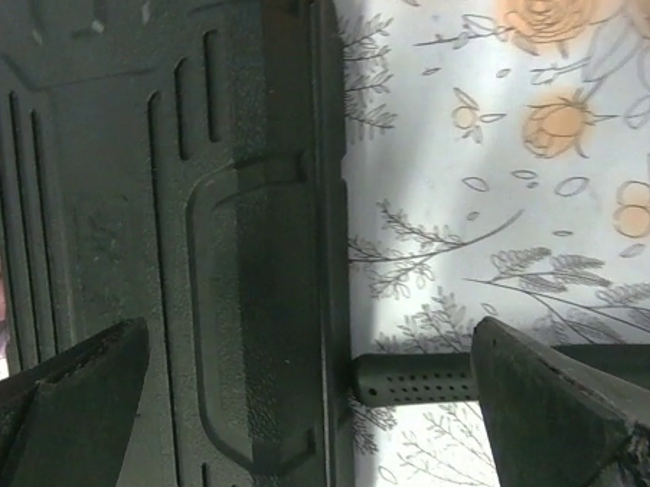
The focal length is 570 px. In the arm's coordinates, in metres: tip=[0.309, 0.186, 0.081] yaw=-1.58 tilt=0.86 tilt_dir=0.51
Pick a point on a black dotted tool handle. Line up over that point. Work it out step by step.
Black dotted tool handle: at (428, 378)
Where the gripper would land: (409, 280)
Error right in the image ≈ 0.014 m
Error up in the image ≈ -0.032 m
Image right, in the arm's axes = (cos(yaw), sin(yaw)) = (cos(-1.58), sin(-1.58)) = (-0.009, -1.000)
Image up, in the arm's axes = (-sin(yaw), cos(yaw)) = (1.000, -0.009)
Move = error right * image right + error up * image up = 0.014 * (-0.009, -1.000) + (-0.032) * (1.000, -0.009) = (-0.032, -0.014) m
Target = tip + move = (0.309, 0.186) + (-0.032, -0.014) = (0.277, 0.172) m
Distance to move = sqrt((-0.032)^2 + (-0.014)^2) = 0.035 m
Lined up before the move (within 0.02 m)? 0.035 >= 0.02, so no
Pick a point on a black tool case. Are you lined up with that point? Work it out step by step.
Black tool case: at (163, 82)
Where the gripper would land: (409, 280)
Error right in the image ≈ -0.056 m
Error up in the image ≈ 0.067 m
Image right, in the arm's axes = (cos(yaw), sin(yaw)) = (cos(-1.58), sin(-1.58)) = (-0.009, -1.000)
Image up, in the arm's axes = (-sin(yaw), cos(yaw)) = (1.000, -0.009)
Move = error right * image right + error up * image up = -0.056 * (-0.009, -1.000) + 0.067 * (1.000, -0.009) = (0.068, 0.055) m
Target = tip + move = (0.309, 0.186) + (0.068, 0.055) = (0.377, 0.241) m
Distance to move = sqrt(0.068^2 + 0.055^2) = 0.087 m
Lined up (within 0.02 m)? 0.087 >= 0.02, so no
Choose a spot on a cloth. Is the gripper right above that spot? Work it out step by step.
Cloth: at (557, 179)
Where the gripper would land: (409, 280)
Error right in the image ≈ 0.051 m
Error up in the image ≈ 0.038 m
Image right, in the arm's axes = (cos(yaw), sin(yaw)) = (cos(-1.58), sin(-1.58)) = (-0.009, -1.000)
Image up, in the arm's axes = (-sin(yaw), cos(yaw)) = (1.000, -0.009)
Move = error right * image right + error up * image up = 0.051 * (-0.009, -1.000) + 0.038 * (1.000, -0.009) = (0.038, -0.051) m
Target = tip + move = (0.309, 0.186) + (0.038, -0.051) = (0.347, 0.135) m
Distance to move = sqrt(0.038^2 + (-0.051)^2) = 0.064 m
Lined up (within 0.02 m)? 0.064 >= 0.02, so no
